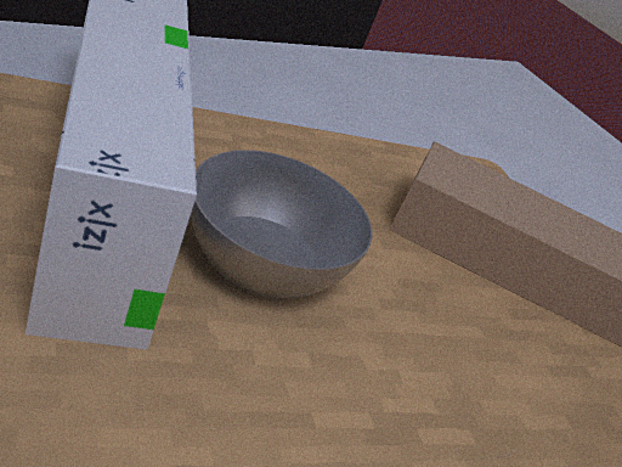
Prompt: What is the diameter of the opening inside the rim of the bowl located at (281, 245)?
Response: 9 centimetres.

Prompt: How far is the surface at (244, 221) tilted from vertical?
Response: 88 deg.

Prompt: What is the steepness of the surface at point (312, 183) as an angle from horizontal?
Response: 79 deg.

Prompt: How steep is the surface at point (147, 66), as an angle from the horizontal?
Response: 0 deg.

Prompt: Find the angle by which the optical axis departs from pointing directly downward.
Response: 56 deg.

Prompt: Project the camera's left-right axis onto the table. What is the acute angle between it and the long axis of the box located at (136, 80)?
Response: 81 deg.

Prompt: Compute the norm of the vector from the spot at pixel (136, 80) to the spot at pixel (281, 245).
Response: 13 centimetres.

